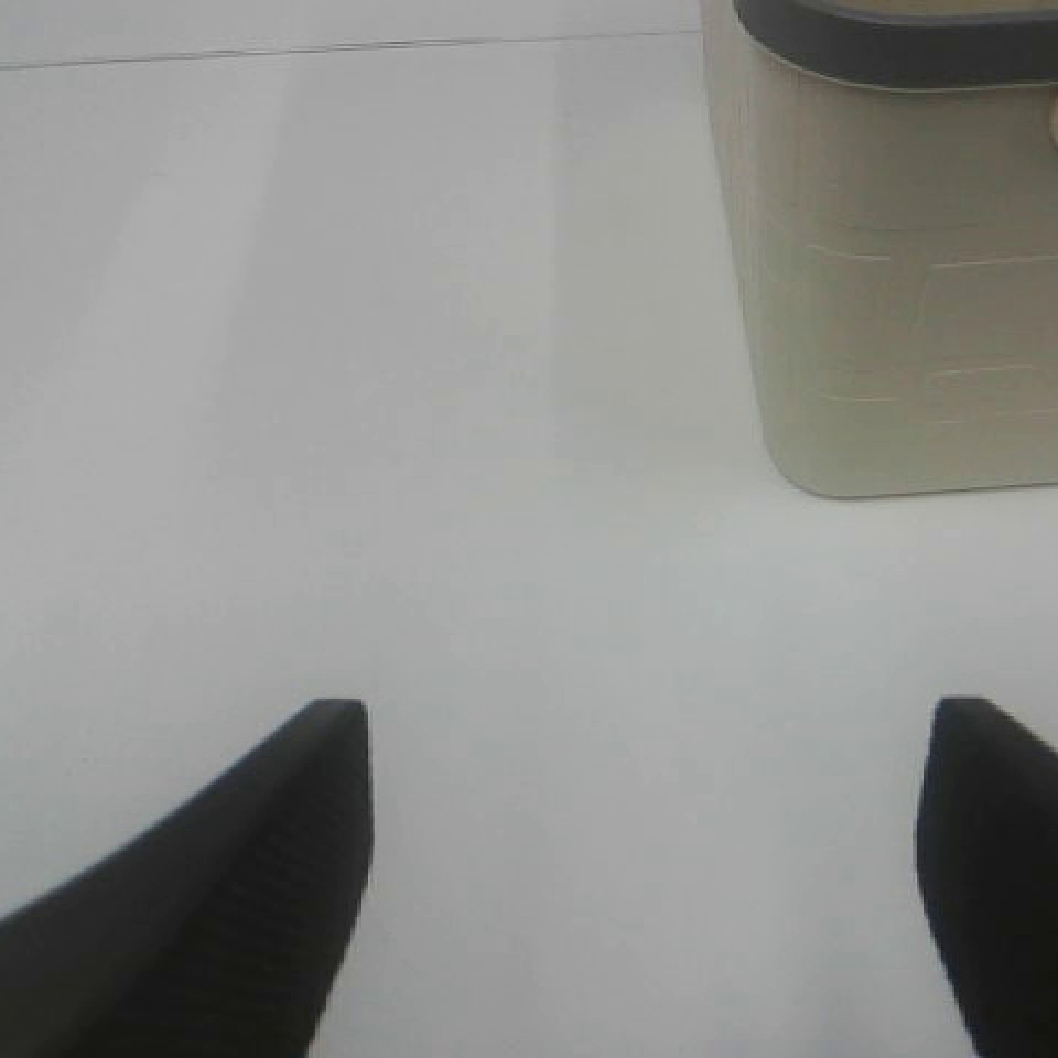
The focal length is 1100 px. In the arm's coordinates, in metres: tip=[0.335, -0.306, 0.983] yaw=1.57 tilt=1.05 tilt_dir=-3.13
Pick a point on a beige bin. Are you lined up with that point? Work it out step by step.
Beige bin: at (1017, 245)
Where the gripper would land if lowered vertically: below the image
Offset right in the image ~ 0.117 m
Offset up in the image ~ 0.221 m
Image right, in the arm's axes = (cos(yaw), sin(yaw)) = (cos(1.57), sin(1.57)) = (0.001, 1.000)
Image up, in the arm's axes = (-sin(yaw), cos(yaw)) = (-1.000, 0.001)
Move = offset right * image right + offset up * image up = 0.117 * (0.001, 1.000) + 0.221 * (-1.000, 0.001) = (-0.221, 0.117) m
New position = tip + move = (0.335, -0.306) + (-0.221, 0.117) = (0.114, -0.189) m
Length of the move = sqrt((-0.221)**2 + 0.117**2) = 0.250 m
Lined up (within 0.02 m)? 0.250 >= 0.02, so no
